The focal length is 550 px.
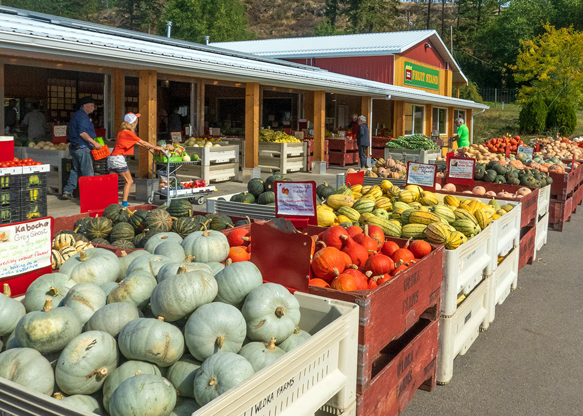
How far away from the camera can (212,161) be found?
12383 millimetres

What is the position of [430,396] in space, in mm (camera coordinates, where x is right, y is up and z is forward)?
(982, -1328, 3865)

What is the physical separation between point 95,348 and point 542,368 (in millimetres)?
3535

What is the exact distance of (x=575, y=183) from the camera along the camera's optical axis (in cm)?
1113

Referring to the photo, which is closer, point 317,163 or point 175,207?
point 175,207

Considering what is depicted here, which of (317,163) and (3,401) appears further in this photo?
(317,163)

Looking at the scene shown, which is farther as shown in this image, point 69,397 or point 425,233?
point 425,233

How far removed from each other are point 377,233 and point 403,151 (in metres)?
11.8

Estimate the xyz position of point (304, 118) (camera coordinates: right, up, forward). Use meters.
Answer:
(0.51, 3.46, 21.06)

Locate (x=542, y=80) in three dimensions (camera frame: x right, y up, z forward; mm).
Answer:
(18803, 9530, 40310)

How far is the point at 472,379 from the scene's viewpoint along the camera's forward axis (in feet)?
13.5

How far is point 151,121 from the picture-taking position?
10959mm

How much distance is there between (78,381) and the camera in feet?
6.91

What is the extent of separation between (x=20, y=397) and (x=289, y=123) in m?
20.6

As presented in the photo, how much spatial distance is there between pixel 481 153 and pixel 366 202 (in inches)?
331

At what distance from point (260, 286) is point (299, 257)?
0.45m

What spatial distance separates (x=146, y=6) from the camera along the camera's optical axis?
6685 centimetres

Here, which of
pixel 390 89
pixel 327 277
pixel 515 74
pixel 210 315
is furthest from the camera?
pixel 515 74

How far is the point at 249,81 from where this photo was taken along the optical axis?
1333 cm

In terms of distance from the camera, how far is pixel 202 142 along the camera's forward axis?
42.3 ft

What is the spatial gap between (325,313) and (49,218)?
66.6 inches

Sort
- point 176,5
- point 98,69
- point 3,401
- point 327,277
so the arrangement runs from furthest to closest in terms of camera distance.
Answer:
1. point 176,5
2. point 98,69
3. point 327,277
4. point 3,401

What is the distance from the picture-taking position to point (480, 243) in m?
4.52
